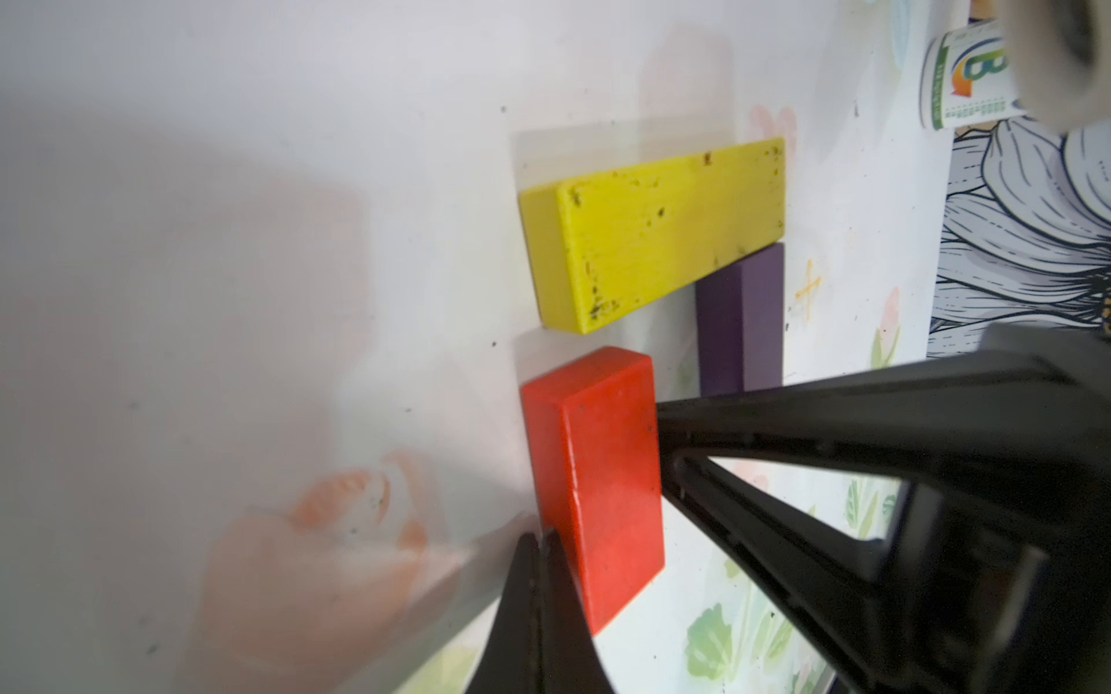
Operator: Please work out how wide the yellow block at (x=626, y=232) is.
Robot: The yellow block at (x=626, y=232) is roughly 1.1 inches across.
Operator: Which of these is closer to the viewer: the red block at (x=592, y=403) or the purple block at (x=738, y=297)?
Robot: Comparing the red block at (x=592, y=403) with the purple block at (x=738, y=297), the nearer to the camera is the red block.
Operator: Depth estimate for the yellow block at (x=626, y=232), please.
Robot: The range from the camera to the yellow block at (x=626, y=232) is 3.2 inches.
